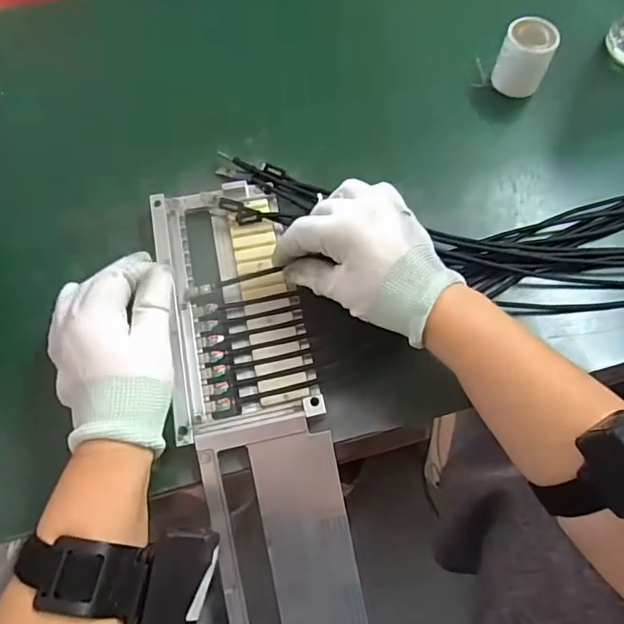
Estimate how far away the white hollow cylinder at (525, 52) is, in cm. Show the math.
Edge pixels: (540, 17), (510, 98)
Actual size ≈ 8.1 cm
Apparent size = √((540 − 510)² + (98 − 17)²) = 86 px
Focal length ≈ 520 px
Distance from the camera = focal length × actual size / apparent size = 520 × 8.1 / 86 = 49.0 cm
